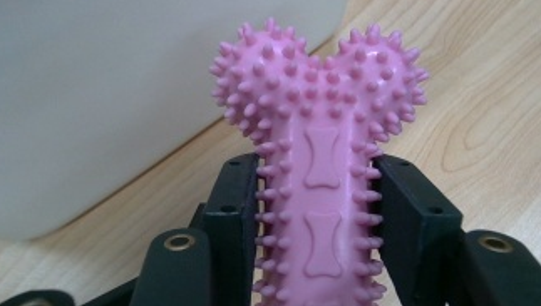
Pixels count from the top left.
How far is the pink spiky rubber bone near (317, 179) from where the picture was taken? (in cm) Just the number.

8.5

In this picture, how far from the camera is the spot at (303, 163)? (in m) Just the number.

0.087

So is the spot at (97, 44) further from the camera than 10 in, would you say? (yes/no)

no

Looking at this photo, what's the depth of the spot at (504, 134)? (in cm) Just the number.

21.9

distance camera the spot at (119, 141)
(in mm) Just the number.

166

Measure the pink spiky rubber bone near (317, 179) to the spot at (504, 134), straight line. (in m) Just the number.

0.190

